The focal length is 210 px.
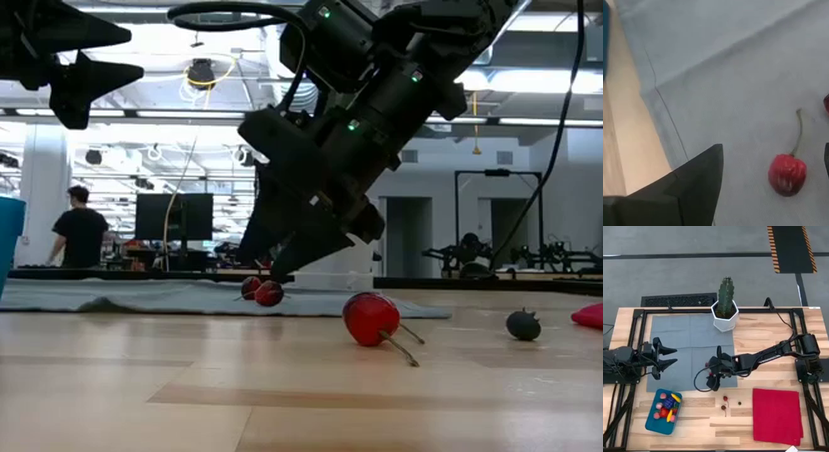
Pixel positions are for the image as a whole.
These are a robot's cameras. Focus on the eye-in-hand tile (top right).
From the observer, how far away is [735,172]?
142mm

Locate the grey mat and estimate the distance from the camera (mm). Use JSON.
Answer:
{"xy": [740, 73], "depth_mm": 165}

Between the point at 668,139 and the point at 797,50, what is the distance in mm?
120

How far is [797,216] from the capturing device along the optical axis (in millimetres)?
119

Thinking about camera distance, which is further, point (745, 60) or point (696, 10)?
point (696, 10)

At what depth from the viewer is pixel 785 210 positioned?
4.84 inches

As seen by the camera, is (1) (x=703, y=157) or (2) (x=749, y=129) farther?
(2) (x=749, y=129)

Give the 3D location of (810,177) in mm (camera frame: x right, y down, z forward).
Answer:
(58, 40, 123)

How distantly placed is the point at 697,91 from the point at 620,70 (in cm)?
8.6

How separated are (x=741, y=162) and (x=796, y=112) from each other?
5.0 cm

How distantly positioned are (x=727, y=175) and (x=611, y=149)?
0.335 ft

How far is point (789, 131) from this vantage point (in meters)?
0.137

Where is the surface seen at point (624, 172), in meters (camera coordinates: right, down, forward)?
(-0.069, 0.046, 0.176)

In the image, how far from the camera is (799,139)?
131 mm

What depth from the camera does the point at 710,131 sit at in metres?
0.159

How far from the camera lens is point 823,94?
13.5 centimetres

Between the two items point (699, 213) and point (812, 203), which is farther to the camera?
point (812, 203)

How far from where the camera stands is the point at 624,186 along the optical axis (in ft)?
0.564
